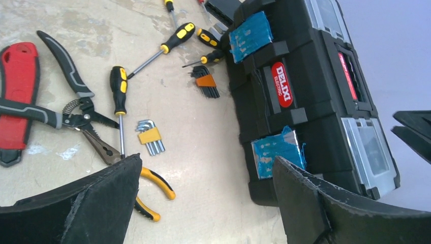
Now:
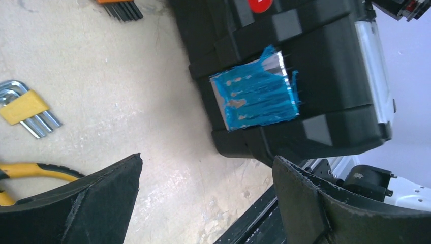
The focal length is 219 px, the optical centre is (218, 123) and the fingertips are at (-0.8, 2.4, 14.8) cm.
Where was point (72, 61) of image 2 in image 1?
[177, 115]
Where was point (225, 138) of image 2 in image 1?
[257, 185]
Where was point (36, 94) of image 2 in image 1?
[157, 129]
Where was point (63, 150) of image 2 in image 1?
[161, 166]
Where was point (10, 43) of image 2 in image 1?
[152, 101]
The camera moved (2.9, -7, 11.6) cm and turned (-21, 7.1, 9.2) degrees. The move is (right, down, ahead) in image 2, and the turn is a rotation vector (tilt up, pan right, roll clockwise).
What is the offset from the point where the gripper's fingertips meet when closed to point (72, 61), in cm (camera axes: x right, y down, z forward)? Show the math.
Same point in image 1: (177, 115)
Lens distortion: small
Corrected for the turn = (177, 115) rotated by (21, -7.1, -9.2) degrees = (135, 38)
Parallax in x = 135 - 72 = 63 px
Pixels from centre = 135 - 218 = -83 px
Depth = (focal length * move right - pixels from centre * move ahead) / parallax = (219 * 2.9 - (-83) * 11.6) / 63 = (635.1 - (-962.8)) / 63 = 1597.9 / 63 = 25.4 cm
Right of the camera ~ -17.2 cm
Down from the camera ~ -7.3 cm
From the fingertips = (right, down, depth) - fingertips = (-17.2, -7.3, 25.4) - (-0.8, 2.4, 14.8) = (-16.4, -9.7, 10.6) cm
If I closed now, would that point be between the fingertips? no
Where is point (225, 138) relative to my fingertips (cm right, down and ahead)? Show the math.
Same point in image 1: (257, 185)
Lens distortion: small
Corrected for the turn = (257, 185) rotated by (21, -7.1, -9.2) degrees = (231, 98)
Parallax in y = 98 - 138 = -40 px
Pixels from centre = 98 - 123 = -25 px
Depth = (focal length * move down - pixels from centre * move ahead) / parallax = (219 * (-7) - (-25) * 11.6) / (-40) = (-1533 - (-290)) / (-40) = -1243 / (-40) = 31.1 cm
Right of the camera = (x - centre x) * depth / focal length = (225 - 218) * 31.1 / 219 = 1.0 cm
Down from the camera = (y - centre y) * depth / focal length = (138 - 123) * 31.1 / 219 = 2.1 cm
From the fingertips = (right, down, depth) - fingertips = (1.0, 2.1, 31.1) - (-0.8, 2.4, 14.8) = (1.8, -0.3, 16.3) cm
If I closed now, would that point be between the fingertips? no
